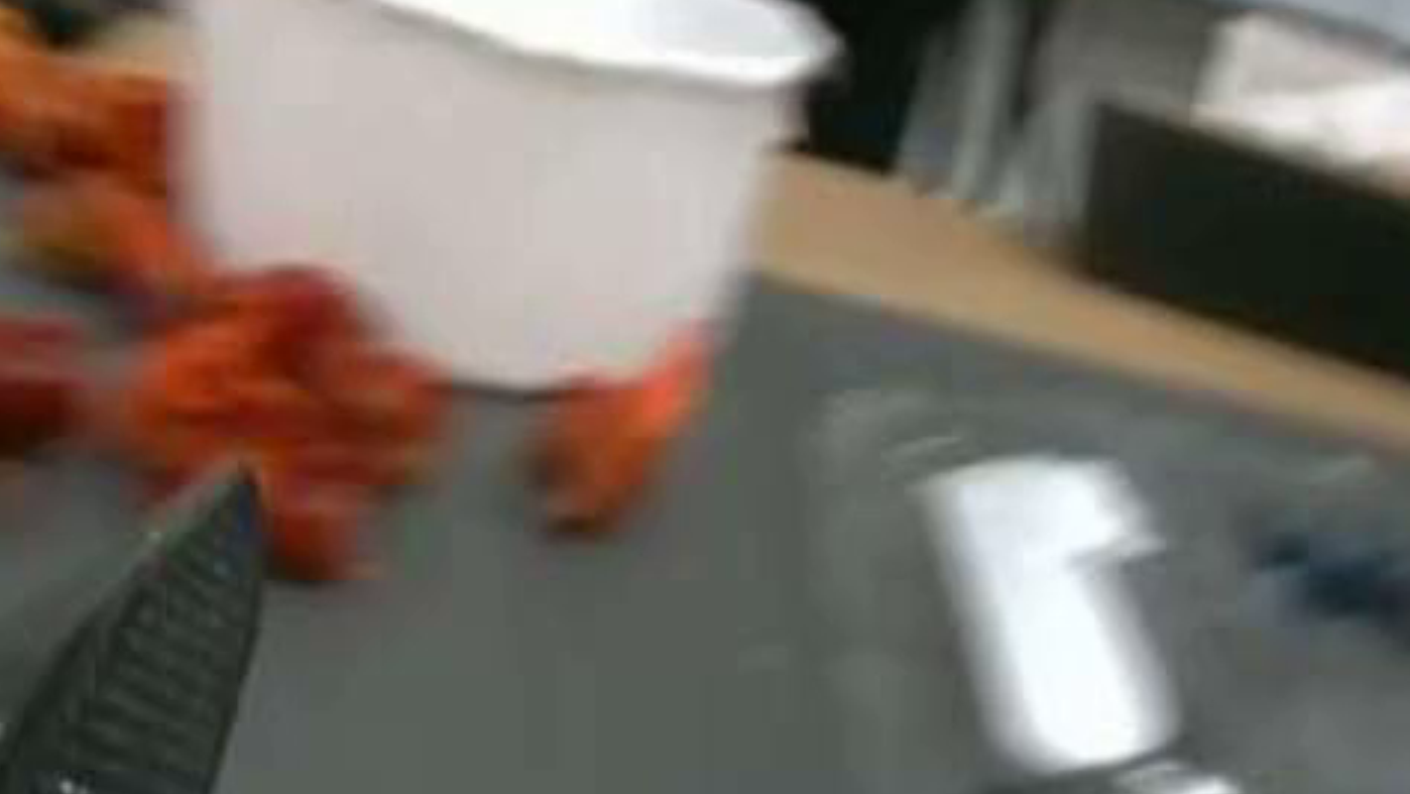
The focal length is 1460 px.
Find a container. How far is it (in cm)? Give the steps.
Pixel: (504, 114)
Edges: (188, 39), (752, 227)
Apparent span = √((752 − 188)² + (227 − 39)²) = 595 px
Real span ≈ 18.2 cm
Depth = focal length × real span / apparent span = 1460 × 18.2 / 595 = 44.7 cm
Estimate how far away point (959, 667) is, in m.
0.38
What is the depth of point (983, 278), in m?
0.72
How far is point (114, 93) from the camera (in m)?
0.53
